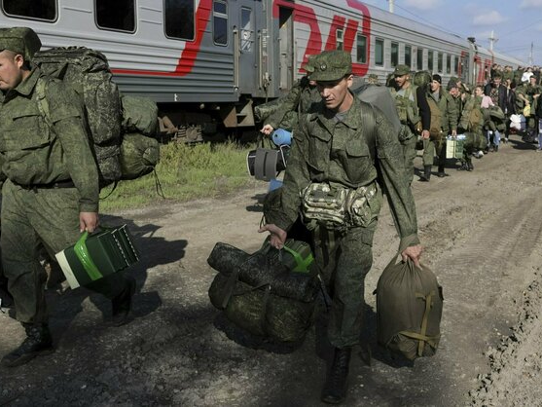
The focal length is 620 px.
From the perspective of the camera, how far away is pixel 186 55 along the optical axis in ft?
35.6

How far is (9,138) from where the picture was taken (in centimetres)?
335

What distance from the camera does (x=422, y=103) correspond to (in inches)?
357

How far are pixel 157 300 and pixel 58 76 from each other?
69.6 inches

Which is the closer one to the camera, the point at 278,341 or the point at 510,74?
the point at 278,341

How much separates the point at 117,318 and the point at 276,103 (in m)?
2.89

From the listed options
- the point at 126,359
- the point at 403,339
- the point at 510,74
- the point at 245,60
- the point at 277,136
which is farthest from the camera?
the point at 510,74

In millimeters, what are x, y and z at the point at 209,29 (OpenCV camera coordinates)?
(-1102, -3152, 11335)

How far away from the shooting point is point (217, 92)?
38.8 feet

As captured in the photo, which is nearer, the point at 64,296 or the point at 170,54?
the point at 64,296

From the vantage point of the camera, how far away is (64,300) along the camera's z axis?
465 centimetres

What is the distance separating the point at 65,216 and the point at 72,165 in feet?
0.99

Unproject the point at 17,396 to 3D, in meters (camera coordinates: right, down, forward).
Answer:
(-1.29, 0.98, 3.27)

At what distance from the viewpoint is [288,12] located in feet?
44.5

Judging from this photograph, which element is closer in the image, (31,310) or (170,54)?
(31,310)

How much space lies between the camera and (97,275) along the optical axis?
3.43 m

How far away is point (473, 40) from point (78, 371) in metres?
27.7

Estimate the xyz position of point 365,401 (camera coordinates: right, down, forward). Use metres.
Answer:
(0.49, 1.03, 3.17)

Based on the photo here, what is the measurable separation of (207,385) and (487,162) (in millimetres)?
10656

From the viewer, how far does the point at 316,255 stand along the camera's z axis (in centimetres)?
348

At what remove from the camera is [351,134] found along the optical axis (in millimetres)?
3135

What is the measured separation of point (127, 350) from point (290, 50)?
10.9 m

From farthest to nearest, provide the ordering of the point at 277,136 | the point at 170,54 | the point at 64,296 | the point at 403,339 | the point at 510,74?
the point at 510,74 > the point at 170,54 > the point at 277,136 > the point at 64,296 > the point at 403,339
